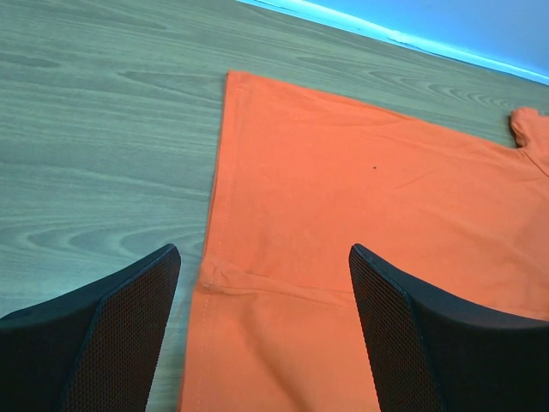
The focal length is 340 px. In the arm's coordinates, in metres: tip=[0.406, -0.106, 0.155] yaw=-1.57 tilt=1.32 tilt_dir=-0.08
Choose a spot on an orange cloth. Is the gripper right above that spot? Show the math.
Orange cloth: pixel (322, 172)
Spot straight below the gripper: (218, 302)
Gap right in the image ~ 0.097 m
Gap up in the image ~ 0.134 m
Image right, in the arm's axes = (cos(yaw), sin(yaw)) = (cos(-1.57), sin(-1.57)) = (0.001, -1.000)
Image up, in the arm's axes = (-sin(yaw), cos(yaw)) = (1.000, 0.001)
Move = gap right * image right + gap up * image up = 0.097 * (0.001, -1.000) + 0.134 * (1.000, 0.001) = (0.134, -0.097) m
Target = tip + move = (0.406, -0.106) + (0.134, -0.097) = (0.540, -0.203) m
Distance to move = sqrt(0.134**2 + (-0.097)**2) = 0.165 m
Lined up (within 0.02 m)? 0.165 >= 0.02, so no
